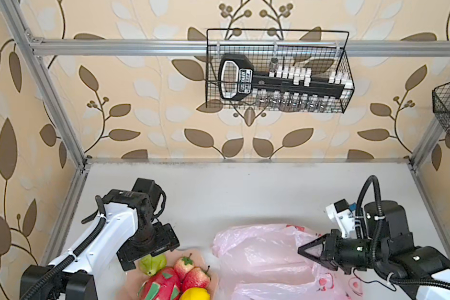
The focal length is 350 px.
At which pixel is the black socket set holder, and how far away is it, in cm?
(238, 80), 85.5 cm
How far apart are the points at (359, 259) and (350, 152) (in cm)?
66.4
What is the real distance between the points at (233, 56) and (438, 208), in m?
0.839
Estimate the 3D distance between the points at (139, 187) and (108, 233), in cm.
19.4
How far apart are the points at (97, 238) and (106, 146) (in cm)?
75.2
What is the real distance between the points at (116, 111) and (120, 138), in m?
0.115
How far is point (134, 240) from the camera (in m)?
0.734
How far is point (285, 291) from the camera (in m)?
0.705
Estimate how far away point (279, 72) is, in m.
0.835
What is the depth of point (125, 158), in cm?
126.4
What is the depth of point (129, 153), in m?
1.259
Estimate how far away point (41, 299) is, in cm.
49.3
